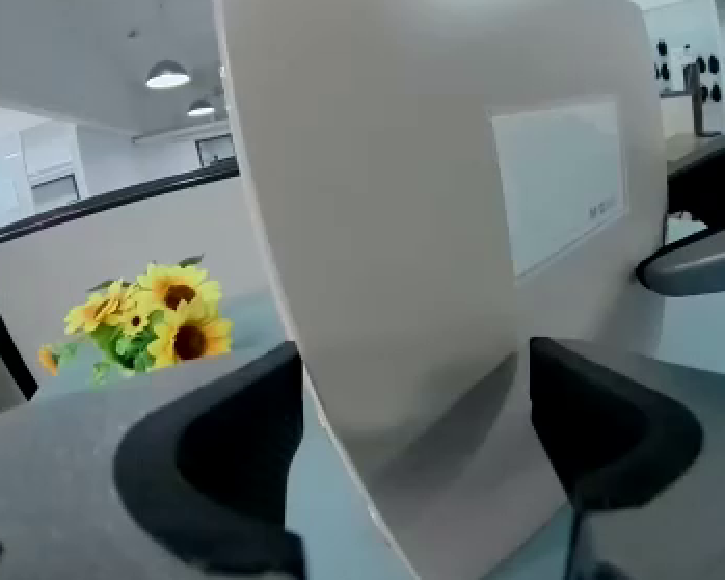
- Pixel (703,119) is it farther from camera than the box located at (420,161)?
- Yep.
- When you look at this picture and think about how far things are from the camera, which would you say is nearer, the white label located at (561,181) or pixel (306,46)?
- Pixel (306,46).
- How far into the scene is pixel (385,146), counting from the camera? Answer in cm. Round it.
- Approximately 6 cm.
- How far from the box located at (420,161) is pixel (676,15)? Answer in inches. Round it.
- Approximately 219 in.
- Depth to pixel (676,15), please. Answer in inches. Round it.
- Approximately 69 in.
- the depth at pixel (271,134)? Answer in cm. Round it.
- Approximately 6 cm.
